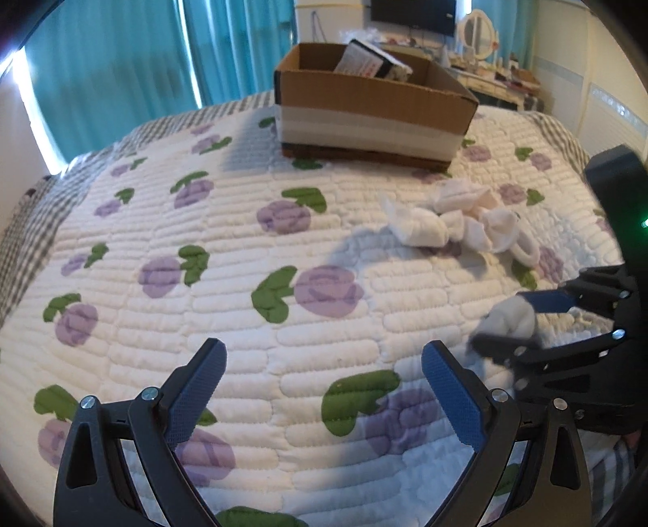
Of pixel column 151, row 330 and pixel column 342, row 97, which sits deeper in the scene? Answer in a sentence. The farther one is pixel column 342, row 97.
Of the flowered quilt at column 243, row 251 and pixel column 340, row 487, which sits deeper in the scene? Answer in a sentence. The farther one is the flowered quilt at column 243, row 251.
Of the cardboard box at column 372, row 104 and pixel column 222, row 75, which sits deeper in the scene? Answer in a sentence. The farther one is pixel column 222, row 75.
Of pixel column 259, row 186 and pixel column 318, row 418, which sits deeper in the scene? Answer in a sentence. The farther one is pixel column 259, row 186.
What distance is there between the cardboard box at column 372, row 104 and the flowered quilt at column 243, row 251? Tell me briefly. Straight line: 18.4 centimeters.
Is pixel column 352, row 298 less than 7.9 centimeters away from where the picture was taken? No.
